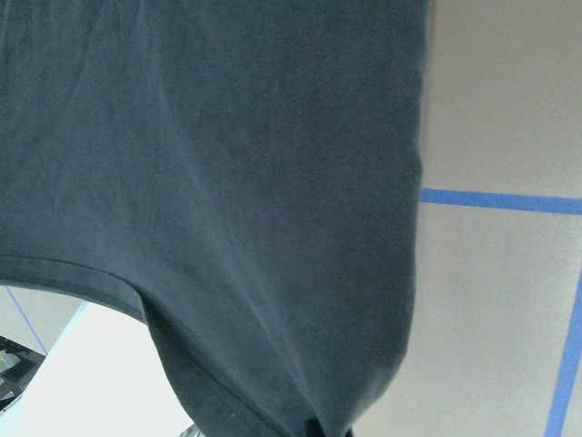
the point at (x=458, y=97) distance from viewpoint (centimeters): 23.0
camera depth of the point at (x=57, y=257) (centimeters): 38.4
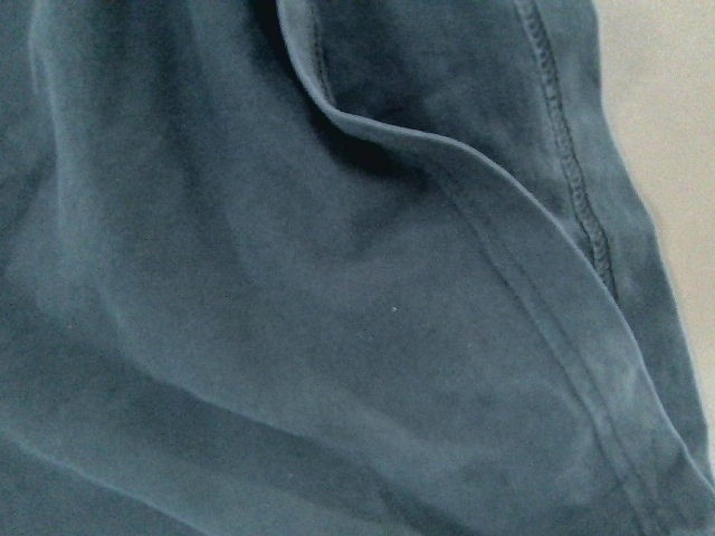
the point at (x=29, y=53) distance from viewpoint (centimeters): 16.3
camera depth of the point at (x=419, y=42) (centimeters): 14.9
